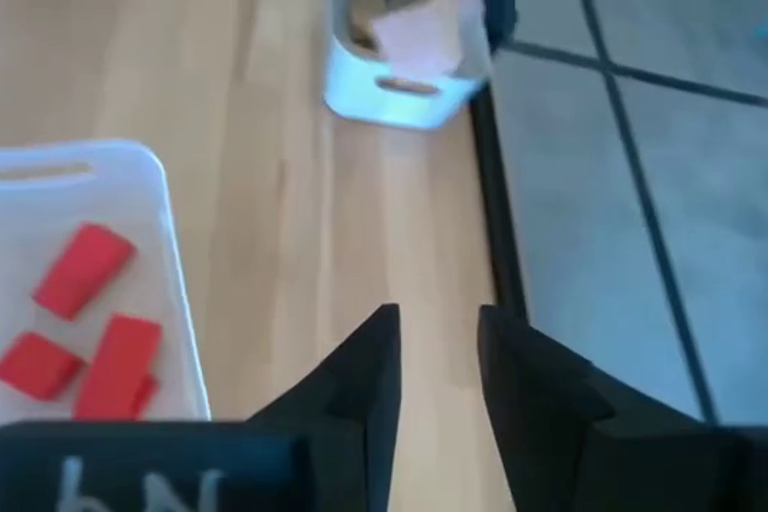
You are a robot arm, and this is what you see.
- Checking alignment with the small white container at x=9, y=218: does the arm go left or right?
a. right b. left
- b.
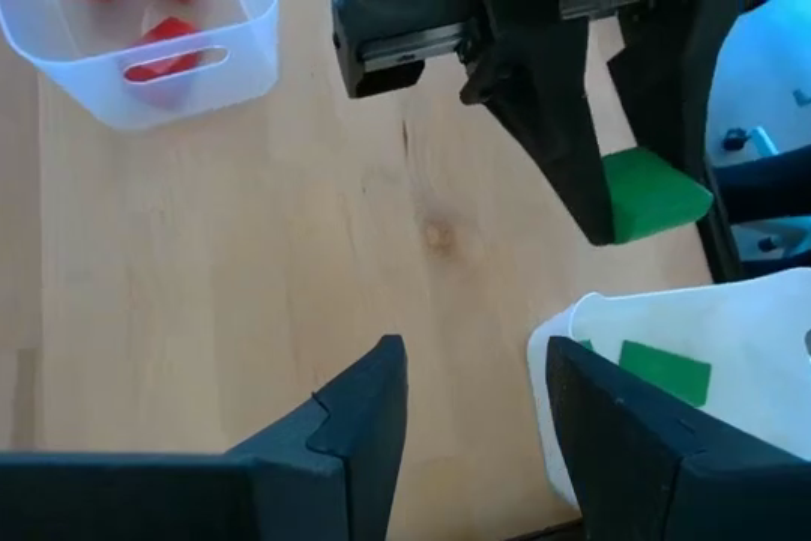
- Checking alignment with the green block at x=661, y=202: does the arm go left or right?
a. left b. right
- b.
